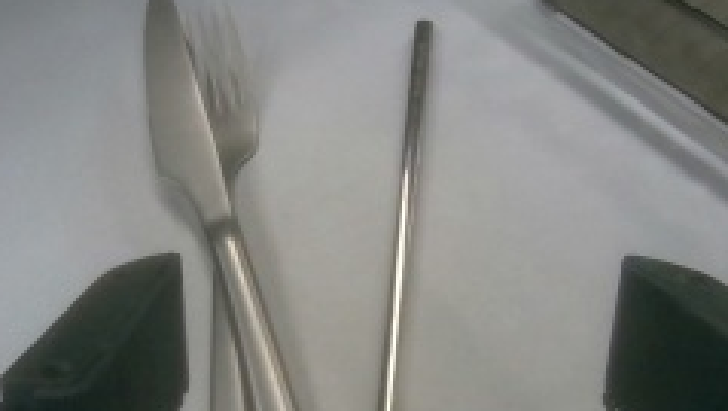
- far object pixel (144, 114) vs pixel (692, 205): pixel (144, 114)
- knife visible: True.
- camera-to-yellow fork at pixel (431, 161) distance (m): Not found.
- depth of the fork at pixel (226, 68) (m): 0.264
